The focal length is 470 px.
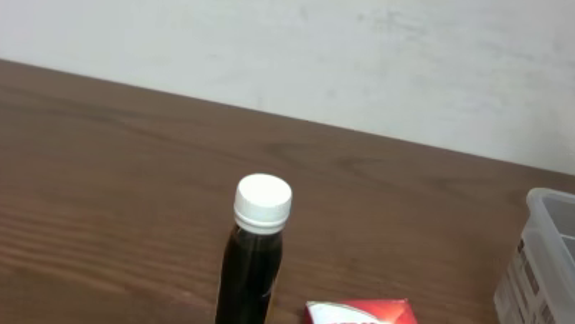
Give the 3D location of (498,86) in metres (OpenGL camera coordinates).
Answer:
(0.256, 0.091, -0.558)

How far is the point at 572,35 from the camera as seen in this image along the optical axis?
524 mm

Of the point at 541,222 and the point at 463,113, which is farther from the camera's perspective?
the point at 463,113

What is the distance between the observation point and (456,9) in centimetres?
52.4

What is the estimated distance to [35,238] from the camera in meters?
0.345

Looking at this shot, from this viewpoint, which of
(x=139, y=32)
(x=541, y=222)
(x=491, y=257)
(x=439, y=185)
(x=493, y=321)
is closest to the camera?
(x=541, y=222)

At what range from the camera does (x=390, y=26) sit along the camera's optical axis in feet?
1.767

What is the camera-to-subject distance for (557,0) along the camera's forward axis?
1.672 feet

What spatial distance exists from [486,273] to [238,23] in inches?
14.93

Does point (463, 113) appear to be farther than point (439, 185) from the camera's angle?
Yes

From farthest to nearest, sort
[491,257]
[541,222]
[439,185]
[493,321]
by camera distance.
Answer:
1. [439,185]
2. [491,257]
3. [493,321]
4. [541,222]

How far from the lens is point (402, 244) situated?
416mm

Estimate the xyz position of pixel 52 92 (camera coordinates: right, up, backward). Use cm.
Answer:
(-26.5, 7.8, -54.6)

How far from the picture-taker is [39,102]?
521 mm

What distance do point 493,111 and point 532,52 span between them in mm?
79

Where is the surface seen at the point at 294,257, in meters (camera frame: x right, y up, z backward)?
(0.006, -0.078, -0.377)

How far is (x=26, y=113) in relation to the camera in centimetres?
49.5

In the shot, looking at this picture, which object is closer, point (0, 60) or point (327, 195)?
point (327, 195)

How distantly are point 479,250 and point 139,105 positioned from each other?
40.5cm

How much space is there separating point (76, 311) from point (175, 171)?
181mm

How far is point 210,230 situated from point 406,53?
1.050 ft

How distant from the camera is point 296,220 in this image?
42.0 centimetres

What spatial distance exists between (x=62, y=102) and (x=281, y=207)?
0.392 meters
